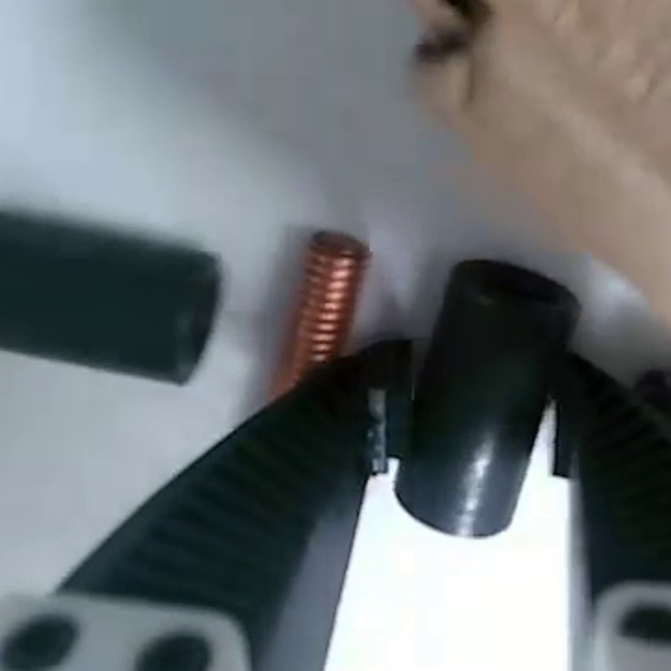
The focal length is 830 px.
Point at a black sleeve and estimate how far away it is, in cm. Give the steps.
Pixel: (492, 326)
Endpoints: (438, 528), (522, 268)
Apparent size = √((522 - 438)² + (528 - 268)²) = 273 px
Real size ≈ 3.6 cm
Depth = focal length · real size / apparent size = 830 · 3.6 / 273 = 10.9 cm
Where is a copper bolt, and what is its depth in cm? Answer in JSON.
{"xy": [315, 304], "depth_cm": 10.6}
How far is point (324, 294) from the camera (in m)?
0.105
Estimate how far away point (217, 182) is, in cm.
10.2
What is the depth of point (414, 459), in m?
0.110
